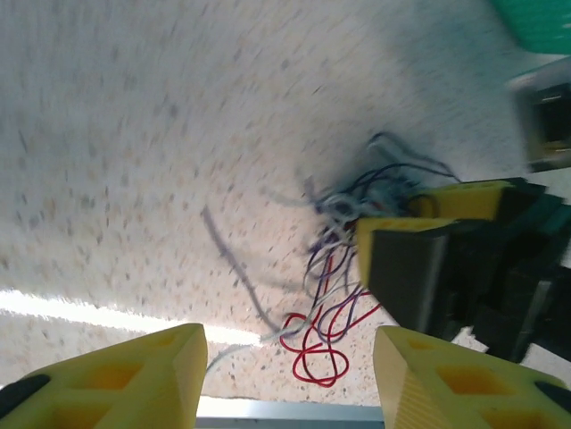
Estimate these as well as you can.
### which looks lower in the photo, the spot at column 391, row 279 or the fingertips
The fingertips are lower in the photo.

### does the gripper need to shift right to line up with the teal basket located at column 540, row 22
Yep.

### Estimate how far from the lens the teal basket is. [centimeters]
Maybe 26 cm.

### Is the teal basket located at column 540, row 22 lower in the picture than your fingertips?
Nope.

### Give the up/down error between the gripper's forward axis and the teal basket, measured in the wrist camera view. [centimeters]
It's 8 cm up.

